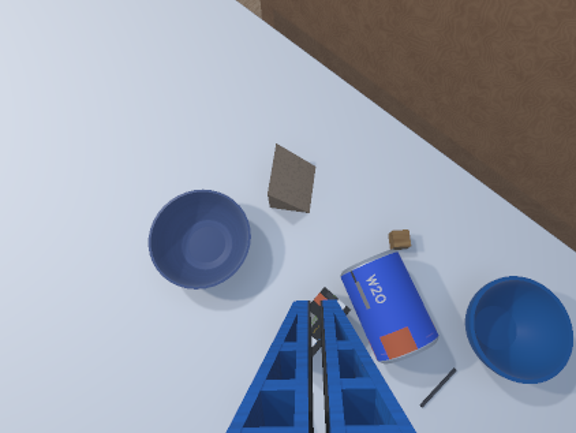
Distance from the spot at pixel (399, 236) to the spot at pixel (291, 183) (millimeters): 151mm
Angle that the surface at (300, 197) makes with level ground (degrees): 46°
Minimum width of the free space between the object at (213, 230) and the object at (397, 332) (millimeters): 112mm
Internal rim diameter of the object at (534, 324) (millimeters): 104mm
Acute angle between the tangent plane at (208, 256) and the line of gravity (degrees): 90°
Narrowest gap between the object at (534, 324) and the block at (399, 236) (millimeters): 89mm
